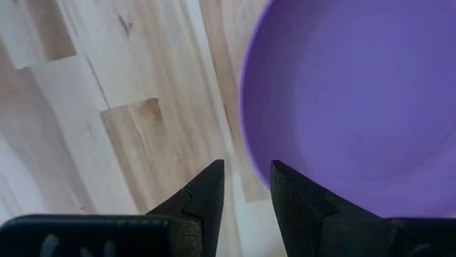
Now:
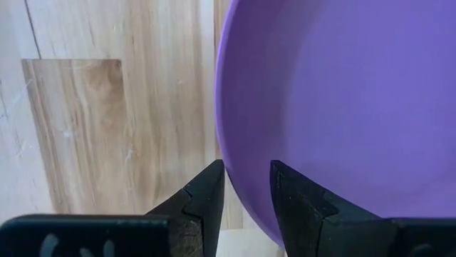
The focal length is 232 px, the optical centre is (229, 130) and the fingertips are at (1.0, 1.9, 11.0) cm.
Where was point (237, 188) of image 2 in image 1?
[261, 169]
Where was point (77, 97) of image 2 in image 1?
[135, 128]
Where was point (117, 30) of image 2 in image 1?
[151, 78]
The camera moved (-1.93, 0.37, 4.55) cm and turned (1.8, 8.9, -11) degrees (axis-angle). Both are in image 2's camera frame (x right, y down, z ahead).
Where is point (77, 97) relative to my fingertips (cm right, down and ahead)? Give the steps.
Match in image 1: (135, 128)
Lens distortion: small
With the camera's turn undone = (135, 128) rotated by (-1.8, -8.9, 11) degrees = (92, 112)
Shift in x = 92 − 77 = 15 px
Pixels from centre = 92 − 229 = -137 px
Depth = (focal length × move right − pixels from centre × move ahead) / shift = (232 × (-1.93) − (-137) × 4.55) / 15 = (-447.76 − (-623.35)) / 15 = 175.59 / 15 = 11.7 cm
Right of the camera = (x − centre x) × depth / focal length = (77 − 229) × 11.7 / 232 = -7.7 cm
Down from the camera = (y − centre y) × depth / focal length = (97 − 130) × 11.7 / 232 = -1.7 cm
Offset = (right, down, depth) − fingertips = (-7.7, -1.7, 11.7) − (1.0, 1.9, 11.0) = (-8.7, -3.6, 0.7) cm
Between the fingers? no
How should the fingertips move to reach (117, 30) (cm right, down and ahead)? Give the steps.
Match in image 1: (151, 78)
Lens distortion: small
With the camera's turn undone = (151, 78) rotated by (-1.8, -8.9, 11) degrees = (121, 64)
Shift in y = 64 − 30 = 34 px
Pixels from centre = 64 − 130 = -66 px
Depth = (focal length × move down − pixels from centre × move ahead) / shift = (232 × 0.37 − (-66) × 4.55) / 34 = (85.84 − (-300.3)) / 34 = 386.14 / 34 = 11.4 cm
Right of the camera = (x − centre x) × depth / focal length = (117 − 229) × 11.4 / 232 = -5.5 cm
Down from the camera = (y − centre y) × depth / focal length = (30 − 130) × 11.4 / 232 = -4.9 cm
Offset = (right, down, depth) − fingertips = (-5.5, -4.9, 11.4) − (1.0, 1.9, 11.0) = (-6.5, -6.8, 0.4) cm
Between the fingers? no
